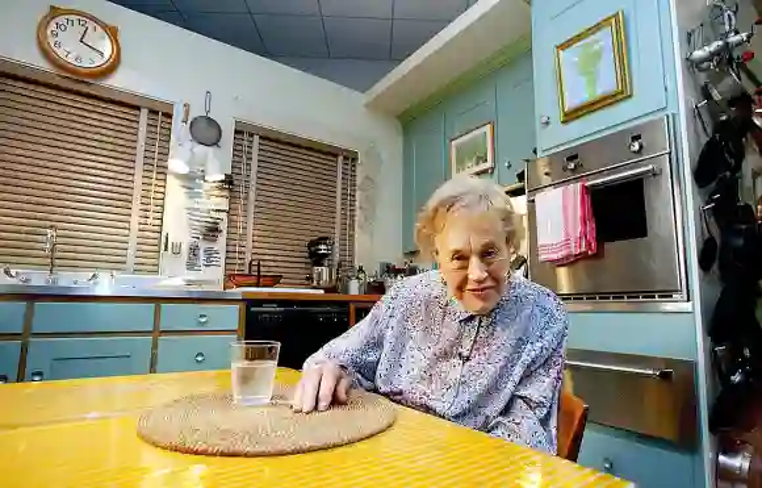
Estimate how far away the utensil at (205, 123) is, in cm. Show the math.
Edges: (206, 91), (220, 141)
Actual span ≈ 34.2 cm
Span in pixels = √((220 - 206)² + (141 - 91)²) = 52 px
Focal length ≈ 460 px
Depth = focal length · actual span / span in pixels = 460 · 34.2 / 52 = 302.5 cm
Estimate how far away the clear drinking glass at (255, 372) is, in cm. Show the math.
Edges: (255, 340), (255, 405)
Actual span ≈ 9.5 cm
Span in pixels = 405 - 340 = 65 px
Depth = focal length · actual span / span in pixels = 460 · 9.5 / 65 = 67.2 cm
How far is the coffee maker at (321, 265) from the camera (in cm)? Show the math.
Edges: (320, 236), (322, 288)
Actual span ≈ 37.7 cm
Span in pixels = √((322 - 320)² + (288 - 236)²) = 52 px
Depth = focal length · actual span / span in pixels = 460 · 37.7 / 52 = 333.5 cm
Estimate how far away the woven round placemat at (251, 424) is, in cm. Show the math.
Edges: (137, 429), (396, 416)
Actual span ≈ 30.4 cm
Span in pixels = √((396 - 137)² + (429 - 416)²) = 259 px
Depth = focal length · actual span / span in pixels = 460 · 30.4 / 259 = 54.0 cm
